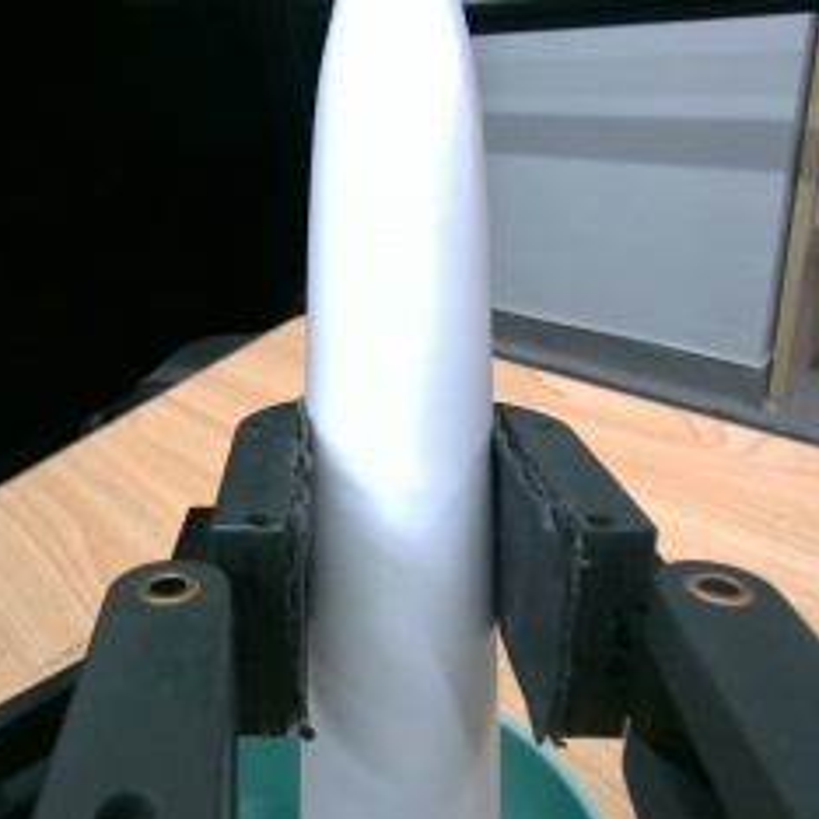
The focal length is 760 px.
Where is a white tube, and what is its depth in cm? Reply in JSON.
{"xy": [400, 754], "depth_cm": 9.0}
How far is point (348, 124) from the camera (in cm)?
10.0
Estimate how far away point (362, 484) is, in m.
0.09
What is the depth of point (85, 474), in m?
0.42
